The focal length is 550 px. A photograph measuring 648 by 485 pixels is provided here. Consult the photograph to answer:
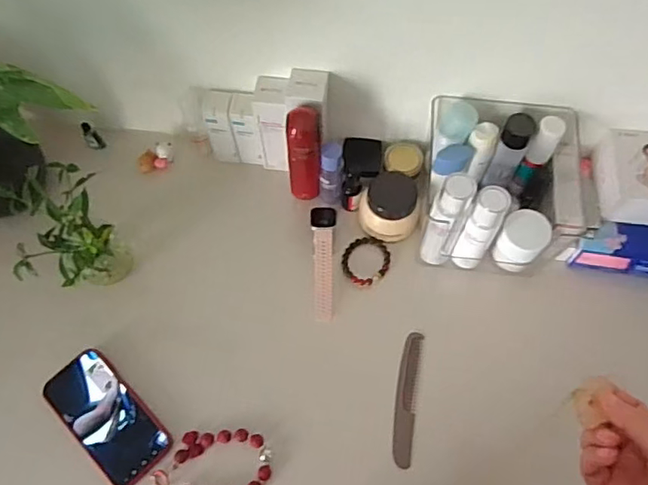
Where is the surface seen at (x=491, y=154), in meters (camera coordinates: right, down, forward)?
(0.215, -0.113, 0.703)

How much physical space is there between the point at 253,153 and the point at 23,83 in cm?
39.2

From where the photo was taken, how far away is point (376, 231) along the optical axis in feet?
2.470

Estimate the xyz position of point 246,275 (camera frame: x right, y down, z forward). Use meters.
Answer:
(-0.108, 0.046, 0.768)

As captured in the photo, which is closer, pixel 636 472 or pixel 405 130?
pixel 636 472

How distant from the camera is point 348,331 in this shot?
0.719 m

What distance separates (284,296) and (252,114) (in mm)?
245

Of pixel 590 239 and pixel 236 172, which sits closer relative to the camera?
pixel 590 239

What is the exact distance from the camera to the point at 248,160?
80.8 cm

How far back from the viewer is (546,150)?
688 mm

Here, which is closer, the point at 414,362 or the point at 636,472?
the point at 636,472

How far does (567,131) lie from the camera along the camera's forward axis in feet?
2.229

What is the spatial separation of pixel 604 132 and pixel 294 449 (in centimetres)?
57.2

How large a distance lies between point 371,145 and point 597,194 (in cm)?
30.7

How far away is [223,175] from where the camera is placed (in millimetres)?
807

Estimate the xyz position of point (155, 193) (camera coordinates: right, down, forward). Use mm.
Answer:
(-249, -73, 810)

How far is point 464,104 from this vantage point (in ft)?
2.201

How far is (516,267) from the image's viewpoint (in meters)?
0.725

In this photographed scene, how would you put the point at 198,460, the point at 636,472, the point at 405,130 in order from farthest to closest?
1. the point at 405,130
2. the point at 198,460
3. the point at 636,472

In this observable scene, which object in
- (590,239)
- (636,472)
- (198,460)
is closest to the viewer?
(636,472)

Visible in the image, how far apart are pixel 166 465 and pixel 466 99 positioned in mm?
574

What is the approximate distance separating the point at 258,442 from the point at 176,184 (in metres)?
0.391

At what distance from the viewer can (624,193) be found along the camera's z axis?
0.663m
